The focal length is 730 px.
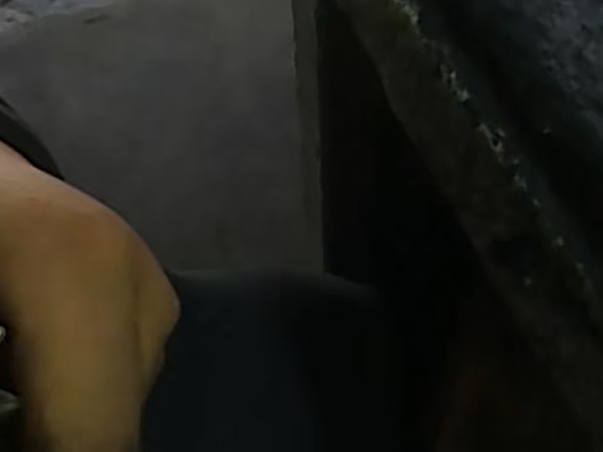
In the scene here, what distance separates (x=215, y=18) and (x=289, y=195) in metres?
0.476

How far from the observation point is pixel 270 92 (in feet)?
4.543

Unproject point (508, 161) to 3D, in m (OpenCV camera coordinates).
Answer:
(0.078, -0.024, 0.267)

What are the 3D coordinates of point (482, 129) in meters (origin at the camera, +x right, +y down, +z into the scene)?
(0.071, -0.038, 0.276)

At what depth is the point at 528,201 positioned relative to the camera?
10.25 inches

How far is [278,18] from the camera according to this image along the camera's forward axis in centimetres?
144.2

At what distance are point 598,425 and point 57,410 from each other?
20.2cm

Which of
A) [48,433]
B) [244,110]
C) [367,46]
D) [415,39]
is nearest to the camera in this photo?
[48,433]

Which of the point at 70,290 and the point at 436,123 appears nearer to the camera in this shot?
the point at 70,290

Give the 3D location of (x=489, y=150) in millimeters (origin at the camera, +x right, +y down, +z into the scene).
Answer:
(73, -29, 275)

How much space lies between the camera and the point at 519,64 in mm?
267

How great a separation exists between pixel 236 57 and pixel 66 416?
1.380 meters

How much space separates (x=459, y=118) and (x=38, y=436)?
213 millimetres

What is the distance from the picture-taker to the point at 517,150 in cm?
26.4

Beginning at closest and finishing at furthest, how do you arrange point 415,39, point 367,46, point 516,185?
point 516,185, point 415,39, point 367,46

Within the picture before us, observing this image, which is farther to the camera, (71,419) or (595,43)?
(595,43)

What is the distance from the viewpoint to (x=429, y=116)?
1.028 feet

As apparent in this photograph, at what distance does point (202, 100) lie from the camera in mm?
1427

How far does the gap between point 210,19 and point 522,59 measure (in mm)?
1289

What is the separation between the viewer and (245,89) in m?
1.415

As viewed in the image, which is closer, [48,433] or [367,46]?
[48,433]

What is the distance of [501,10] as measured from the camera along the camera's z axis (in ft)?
0.903
